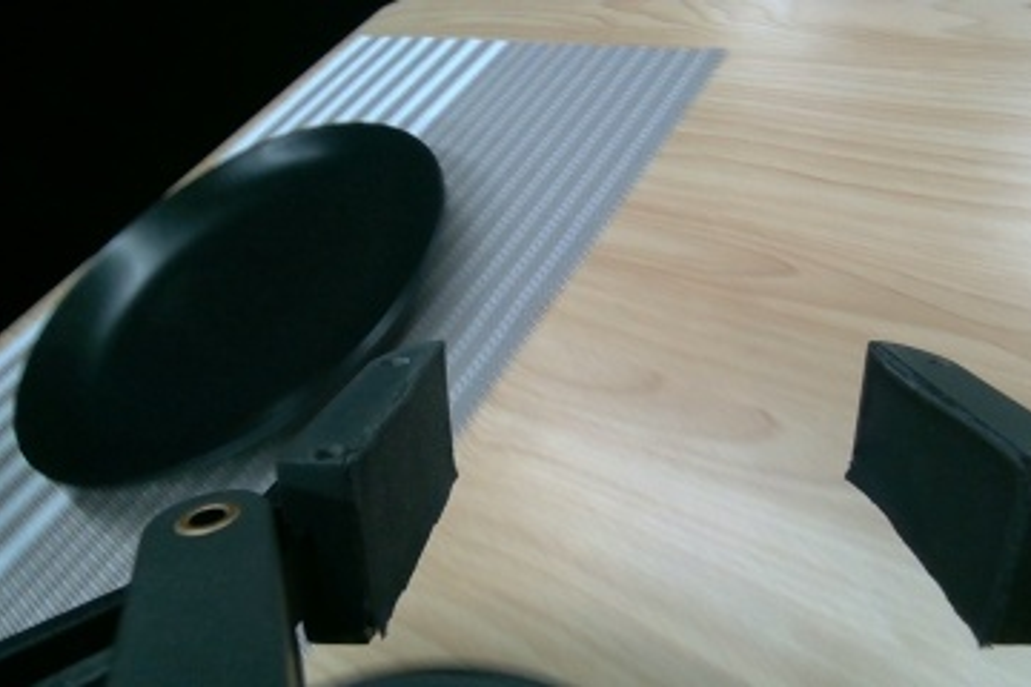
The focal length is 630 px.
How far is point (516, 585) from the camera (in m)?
0.189
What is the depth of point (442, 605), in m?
0.191
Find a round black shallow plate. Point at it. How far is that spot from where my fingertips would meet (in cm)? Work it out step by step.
Where the fingertips would meet: at (652, 379), depth ≈ 11.2 cm
Round black shallow plate: at (236, 304), depth ≈ 30.9 cm
Forward = object depth - fingertip depth = 30.9 - 11.2 = 19.7 cm
Right of the fingertips ≈ -19.2 cm
Down from the fingertips ≈ -2.6 cm
Distance = √(forward² + right² + down²) = √(19.7² + (-19.2)² + (-2.6)²) = 27.6 cm
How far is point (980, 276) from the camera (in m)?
0.207
